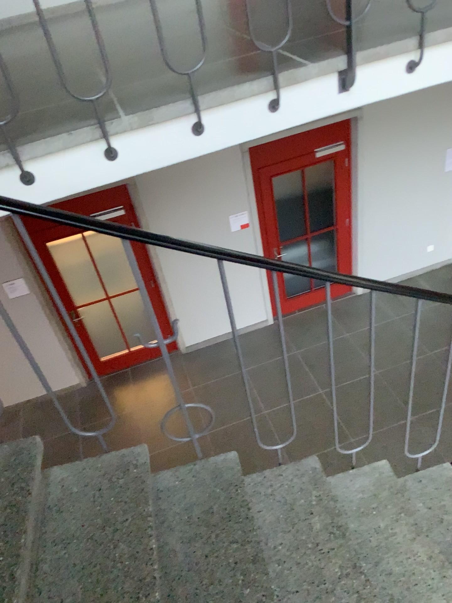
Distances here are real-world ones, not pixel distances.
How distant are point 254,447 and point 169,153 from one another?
1.11 meters

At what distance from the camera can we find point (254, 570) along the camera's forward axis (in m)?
1.44

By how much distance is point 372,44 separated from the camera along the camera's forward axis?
1984mm

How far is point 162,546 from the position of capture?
1.50 meters

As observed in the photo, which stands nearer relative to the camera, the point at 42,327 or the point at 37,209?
the point at 37,209

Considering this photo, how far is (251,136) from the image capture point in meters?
1.87

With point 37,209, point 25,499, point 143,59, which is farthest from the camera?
point 143,59

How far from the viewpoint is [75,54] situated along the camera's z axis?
2.58 m

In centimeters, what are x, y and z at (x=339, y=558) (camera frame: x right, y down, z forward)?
(36, 83, 156)

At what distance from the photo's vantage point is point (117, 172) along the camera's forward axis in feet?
5.77

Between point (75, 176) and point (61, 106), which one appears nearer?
point (75, 176)

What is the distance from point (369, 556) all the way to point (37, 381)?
1225 millimetres

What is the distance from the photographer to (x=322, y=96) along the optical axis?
1822 millimetres

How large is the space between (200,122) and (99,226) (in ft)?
2.52

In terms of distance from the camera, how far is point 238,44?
2.16 metres

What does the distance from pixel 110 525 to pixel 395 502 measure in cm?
108

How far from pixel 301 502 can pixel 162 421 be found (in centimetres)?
57

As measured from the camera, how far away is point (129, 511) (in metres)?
1.45

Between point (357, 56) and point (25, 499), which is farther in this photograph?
point (357, 56)

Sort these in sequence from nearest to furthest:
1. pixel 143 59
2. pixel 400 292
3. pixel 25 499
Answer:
pixel 25 499 < pixel 400 292 < pixel 143 59

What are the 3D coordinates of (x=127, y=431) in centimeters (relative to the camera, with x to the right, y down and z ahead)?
(-32, 44, 162)

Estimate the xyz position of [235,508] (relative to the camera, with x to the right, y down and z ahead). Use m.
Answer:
(0.03, 0.67, 1.56)

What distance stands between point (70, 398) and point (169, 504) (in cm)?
48
